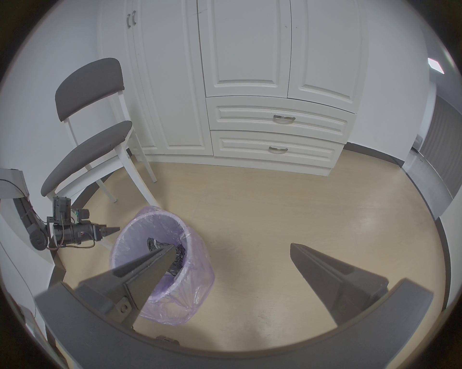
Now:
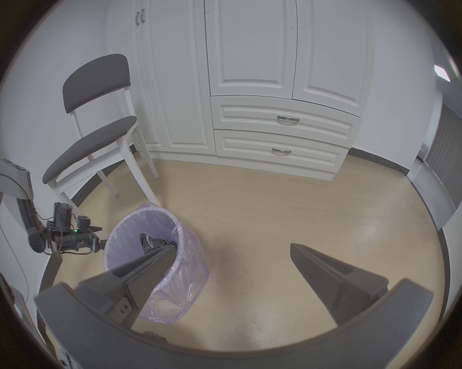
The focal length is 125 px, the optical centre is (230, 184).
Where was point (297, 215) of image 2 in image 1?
[296, 211]
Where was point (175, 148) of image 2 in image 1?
[172, 150]
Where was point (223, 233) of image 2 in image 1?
[225, 233]
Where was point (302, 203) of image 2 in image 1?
[300, 199]
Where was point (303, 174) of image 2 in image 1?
[300, 171]
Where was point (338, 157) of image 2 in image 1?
[334, 153]
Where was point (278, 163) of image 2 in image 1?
[275, 161]
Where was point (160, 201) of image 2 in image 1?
[160, 204]
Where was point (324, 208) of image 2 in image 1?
[322, 203]
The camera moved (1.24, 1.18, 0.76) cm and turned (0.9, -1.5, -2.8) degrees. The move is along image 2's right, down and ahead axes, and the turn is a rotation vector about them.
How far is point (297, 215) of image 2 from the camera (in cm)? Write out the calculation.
Same point in image 1: (296, 211)
Lens distortion: too large to triangulate
Depth ~ 54.3 cm
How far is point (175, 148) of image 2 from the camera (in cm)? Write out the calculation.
Same point in image 1: (172, 150)
Lens distortion: small
Corrected for the turn = (172, 150) rotated by (-0.9, 1.5, 2.8) degrees = (178, 150)
Parallax in x = 178 - 175 = 3 px, too small to triangulate
Depth ~ 84.4 cm
